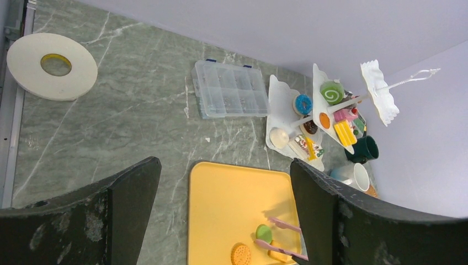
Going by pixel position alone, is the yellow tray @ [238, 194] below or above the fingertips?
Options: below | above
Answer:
below
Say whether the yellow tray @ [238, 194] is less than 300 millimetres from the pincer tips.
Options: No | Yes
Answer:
No
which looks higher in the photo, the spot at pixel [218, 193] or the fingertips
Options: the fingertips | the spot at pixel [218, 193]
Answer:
the fingertips
